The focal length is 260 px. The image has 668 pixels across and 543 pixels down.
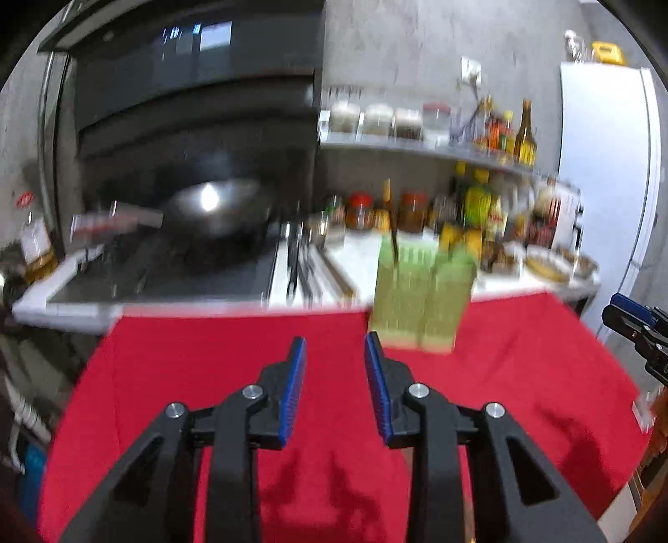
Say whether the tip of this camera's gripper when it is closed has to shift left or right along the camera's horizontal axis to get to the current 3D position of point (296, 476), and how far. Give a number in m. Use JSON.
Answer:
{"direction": "left", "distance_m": 0.037}

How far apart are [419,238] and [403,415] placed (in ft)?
2.540

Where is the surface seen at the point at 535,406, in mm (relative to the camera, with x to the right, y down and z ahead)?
(284, 175, 245)

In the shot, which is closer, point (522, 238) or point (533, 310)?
point (533, 310)

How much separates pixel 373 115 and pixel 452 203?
0.390 m

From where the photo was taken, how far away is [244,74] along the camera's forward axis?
0.501m

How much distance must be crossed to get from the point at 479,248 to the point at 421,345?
0.259 m

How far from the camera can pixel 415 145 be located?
0.595 m

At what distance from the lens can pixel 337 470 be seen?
207 millimetres

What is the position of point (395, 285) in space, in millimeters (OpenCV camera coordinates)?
(81, 6, 329)

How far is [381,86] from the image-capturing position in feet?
1.996

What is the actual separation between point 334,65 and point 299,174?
369 millimetres

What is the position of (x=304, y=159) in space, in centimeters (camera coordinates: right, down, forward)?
(-8.6, -36.1, 70.0)

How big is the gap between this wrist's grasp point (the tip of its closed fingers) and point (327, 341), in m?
0.249

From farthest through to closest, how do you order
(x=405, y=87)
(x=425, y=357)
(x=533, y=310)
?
1. (x=405, y=87)
2. (x=533, y=310)
3. (x=425, y=357)

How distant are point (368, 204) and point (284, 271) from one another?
348 mm

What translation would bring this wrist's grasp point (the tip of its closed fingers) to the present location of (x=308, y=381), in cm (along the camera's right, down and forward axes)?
(-3.2, 9.2, 17.7)

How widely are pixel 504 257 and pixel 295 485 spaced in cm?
72.3

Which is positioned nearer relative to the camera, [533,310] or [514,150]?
[533,310]

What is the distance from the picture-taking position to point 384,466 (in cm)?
20.9

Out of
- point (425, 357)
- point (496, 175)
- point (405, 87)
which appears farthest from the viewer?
point (496, 175)

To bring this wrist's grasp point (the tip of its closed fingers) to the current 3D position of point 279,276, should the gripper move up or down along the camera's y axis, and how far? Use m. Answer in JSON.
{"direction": "up", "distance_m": 0.046}

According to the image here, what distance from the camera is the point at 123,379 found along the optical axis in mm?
261

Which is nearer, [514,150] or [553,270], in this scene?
[553,270]

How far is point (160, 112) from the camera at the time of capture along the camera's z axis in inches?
20.51

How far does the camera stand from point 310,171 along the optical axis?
0.722m

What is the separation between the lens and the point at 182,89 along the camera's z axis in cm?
49.4
